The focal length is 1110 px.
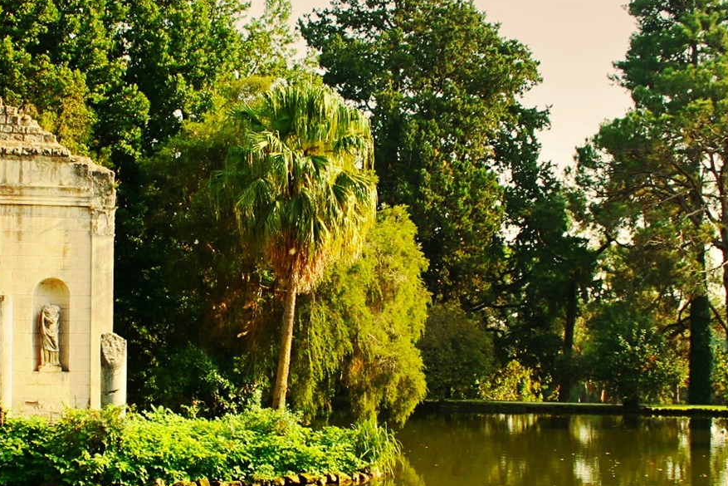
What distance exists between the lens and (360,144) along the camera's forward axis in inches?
822

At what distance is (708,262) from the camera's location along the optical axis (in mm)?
40553

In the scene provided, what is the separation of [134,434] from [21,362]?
3.66 metres

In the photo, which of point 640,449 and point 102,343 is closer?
point 102,343

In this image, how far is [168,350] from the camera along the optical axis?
25946mm

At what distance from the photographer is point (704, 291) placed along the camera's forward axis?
3859cm

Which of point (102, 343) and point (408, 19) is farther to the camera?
point (408, 19)

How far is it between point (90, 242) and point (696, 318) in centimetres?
2644

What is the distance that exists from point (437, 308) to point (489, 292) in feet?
18.8

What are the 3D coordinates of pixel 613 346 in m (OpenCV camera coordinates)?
(8.38, 3.50, 38.00)

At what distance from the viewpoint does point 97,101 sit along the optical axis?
86.5 feet

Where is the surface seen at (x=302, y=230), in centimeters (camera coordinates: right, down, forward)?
(-109, -22, 1963)

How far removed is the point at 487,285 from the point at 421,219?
4465 mm

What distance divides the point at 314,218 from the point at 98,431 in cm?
564

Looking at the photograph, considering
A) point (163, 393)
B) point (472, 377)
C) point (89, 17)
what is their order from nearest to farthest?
point (163, 393) < point (89, 17) < point (472, 377)

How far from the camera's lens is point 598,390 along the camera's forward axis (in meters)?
52.1

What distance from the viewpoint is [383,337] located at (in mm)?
23775

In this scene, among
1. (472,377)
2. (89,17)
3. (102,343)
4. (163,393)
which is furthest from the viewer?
(472,377)

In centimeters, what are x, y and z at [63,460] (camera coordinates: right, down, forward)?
(-447, 324, 1608)

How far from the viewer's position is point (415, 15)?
4215 centimetres

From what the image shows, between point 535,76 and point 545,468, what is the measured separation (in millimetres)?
23221

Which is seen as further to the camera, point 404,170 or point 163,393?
point 404,170

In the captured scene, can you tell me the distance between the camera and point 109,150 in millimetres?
25793
